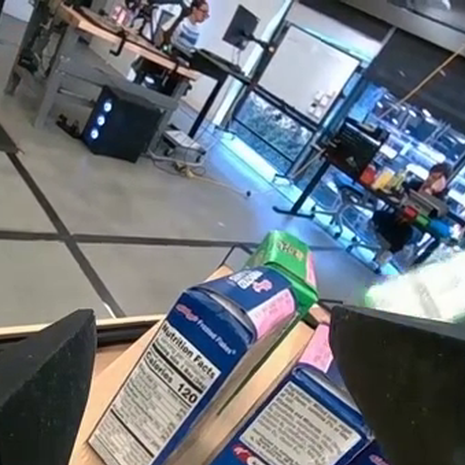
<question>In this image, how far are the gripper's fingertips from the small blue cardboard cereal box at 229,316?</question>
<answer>0.093 metres</answer>
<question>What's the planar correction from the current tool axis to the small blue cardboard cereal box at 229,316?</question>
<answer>right by 0.016 metres, down by 0.041 metres</answer>
